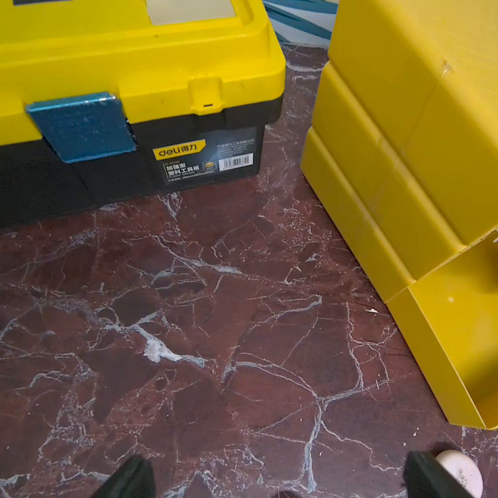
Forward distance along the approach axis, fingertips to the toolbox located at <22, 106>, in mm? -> about 210 millimeters
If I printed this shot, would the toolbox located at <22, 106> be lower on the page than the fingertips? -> no
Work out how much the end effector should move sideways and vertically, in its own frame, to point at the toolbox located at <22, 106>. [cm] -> 19.2 centimeters left and 8.8 centimeters up
